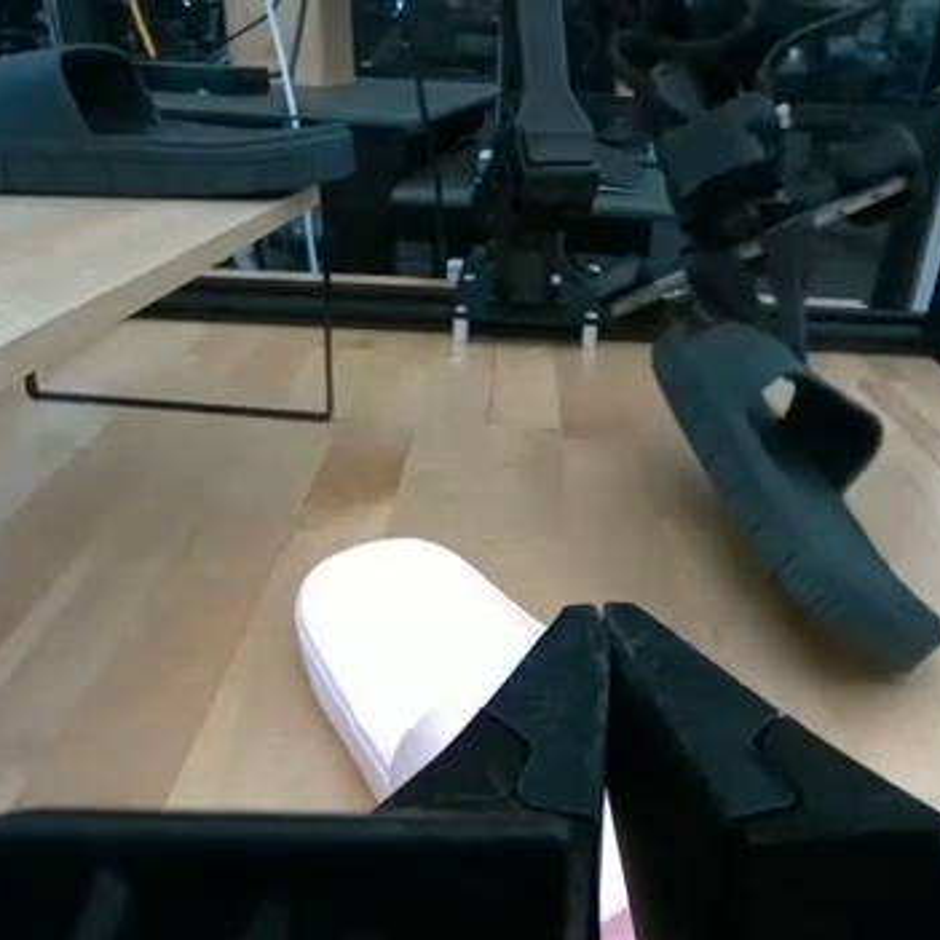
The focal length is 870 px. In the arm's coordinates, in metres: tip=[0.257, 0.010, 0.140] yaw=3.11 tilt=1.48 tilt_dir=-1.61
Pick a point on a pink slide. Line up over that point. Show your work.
Pink slide: at (411, 644)
Going straight down, the gripper lands: below the picture
Gap right in the picture ≈ -0.040 m
Gap up in the picture ≈ 0.171 m
Picture right, in the arm's axes = (cos(yaw), sin(yaw)) = (cos(3.11), sin(3.11)) = (-1.000, 0.032)
Picture up, in the arm's axes = (-sin(yaw), cos(yaw)) = (-0.032, -1.000)
Move = gap right · picture right + gap up · picture up = -0.040 · (-1.000, 0.032) + 0.171 · (-0.032, -1.000) = (0.035, -0.172) m
New position = tip + move = (0.257, 0.010) + (0.035, -0.172) = (0.292, -0.162) m
Distance to move = √(0.035² + (-0.172)²) = 0.176 m
Lined up already (within 0.02 m)? 0.176 ≥ 0.02, so no
